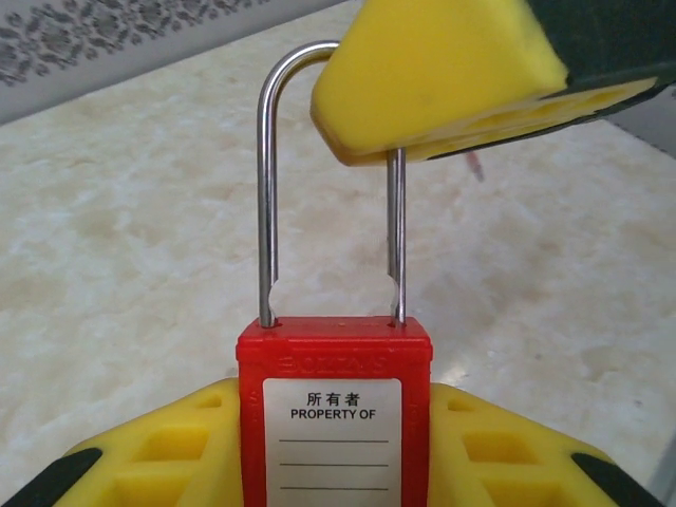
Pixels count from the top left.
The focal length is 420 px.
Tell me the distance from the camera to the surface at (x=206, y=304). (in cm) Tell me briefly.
It's about 37.5 cm away.
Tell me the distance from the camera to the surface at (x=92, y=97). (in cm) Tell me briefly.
It's about 52.7 cm away.
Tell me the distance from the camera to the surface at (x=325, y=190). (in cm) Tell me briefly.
It's about 46.6 cm away.
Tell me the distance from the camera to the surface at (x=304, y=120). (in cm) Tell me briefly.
It's about 53.2 cm away.
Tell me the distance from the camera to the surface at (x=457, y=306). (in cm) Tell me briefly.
It's about 39.3 cm away.
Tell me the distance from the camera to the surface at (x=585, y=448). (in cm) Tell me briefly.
It's about 6.3 cm away.
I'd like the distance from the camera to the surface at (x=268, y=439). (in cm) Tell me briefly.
Its depth is about 8.1 cm.
